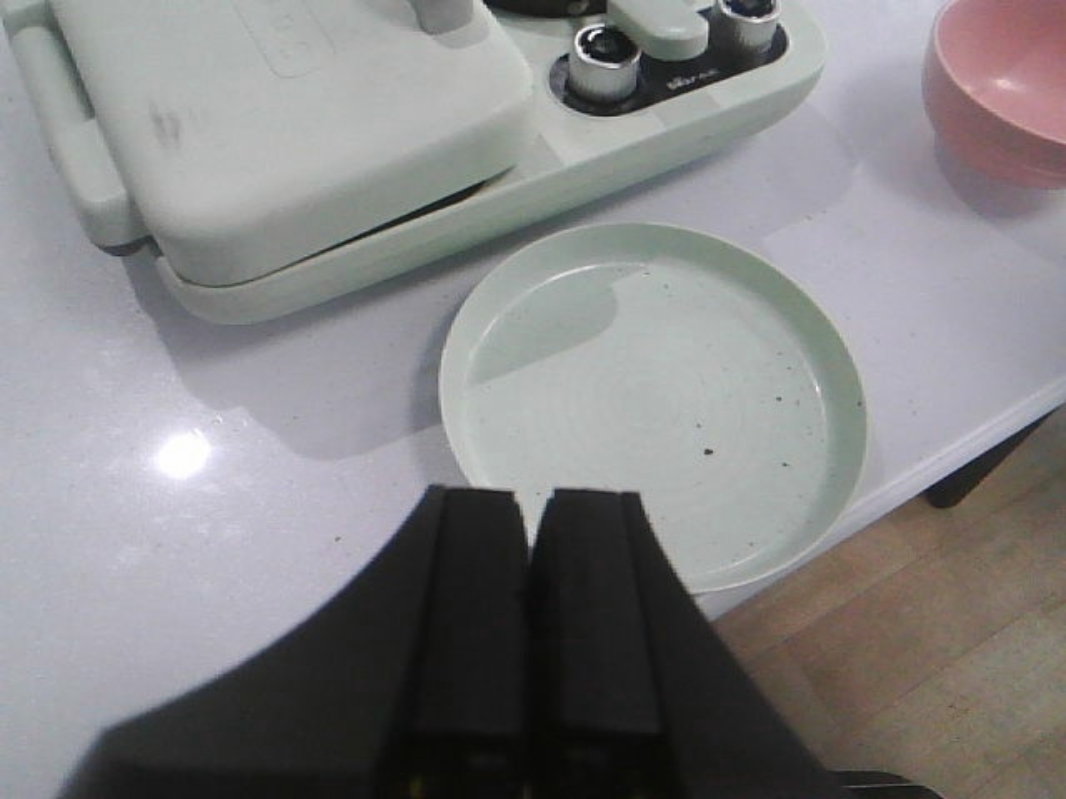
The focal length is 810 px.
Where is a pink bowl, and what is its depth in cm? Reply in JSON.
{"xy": [993, 79], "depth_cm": 48.0}
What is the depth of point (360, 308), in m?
0.392
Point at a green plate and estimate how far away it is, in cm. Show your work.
Position in the image: (645, 358)
Edge pixels: (457, 316), (857, 474)
Apparent span = sqrt((857 - 457)**2 + (474 - 316)**2) = 430 px
Actual span ~ 18.4 cm
Depth = focal length * actual span / apparent span = 810 * 18.4 / 430 = 34.7 cm
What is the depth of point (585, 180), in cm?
38.3
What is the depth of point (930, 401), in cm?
38.3
